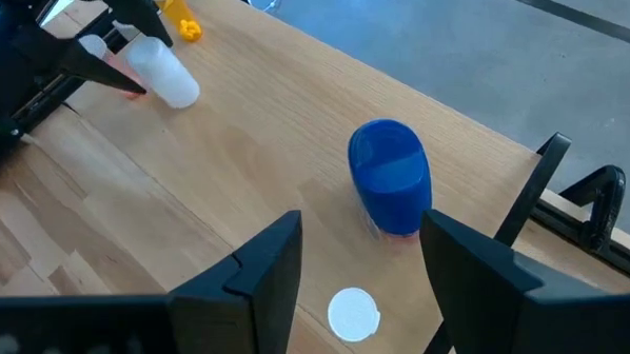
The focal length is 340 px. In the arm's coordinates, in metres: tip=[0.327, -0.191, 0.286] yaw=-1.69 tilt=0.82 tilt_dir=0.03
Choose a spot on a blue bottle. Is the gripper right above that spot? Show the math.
Blue bottle: at (387, 155)
Where the gripper would land: (381, 279)
Error right in the picture ≈ 0.009 m
Error up in the picture ≈ 0.051 m
Picture right, in the arm's axes = (cos(yaw), sin(yaw)) = (cos(-1.69), sin(-1.69)) = (-0.119, -0.993)
Picture up, in the arm's axes = (-sin(yaw), cos(yaw)) = (0.993, -0.119)
Move = error right × picture right + error up × picture up = 0.009 × (-0.119, -0.993) + 0.051 × (0.993, -0.119) = (0.050, -0.015) m
New position = tip + move = (0.327, -0.191) + (0.050, -0.015) = (0.377, -0.206) m
Length of the move = √(0.050² + (-0.015)²) = 0.052 m
Lined up (within 0.02 m)? 0.052 ≥ 0.02, so no
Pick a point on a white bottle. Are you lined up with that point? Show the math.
White bottle: at (162, 73)
Where the gripper would land: (381, 279)
Error right in the picture ≈ -0.170 m
Error up in the picture ≈ 0.161 m
Picture right, in the arm's axes = (cos(yaw), sin(yaw)) = (cos(-1.69), sin(-1.69)) = (-0.119, -0.993)
Picture up, in the arm's axes = (-sin(yaw), cos(yaw)) = (0.993, -0.119)
Move = error right × picture right + error up × picture up = -0.170 × (-0.119, -0.993) + 0.161 × (0.993, -0.119) = (0.180, 0.150) m
New position = tip + move = (0.327, -0.191) + (0.180, 0.150) = (0.507, -0.041) m
Length of the move = √(0.180² + 0.150²) = 0.234 m
Lined up (within 0.02 m)? 0.234 ≥ 0.02, so no
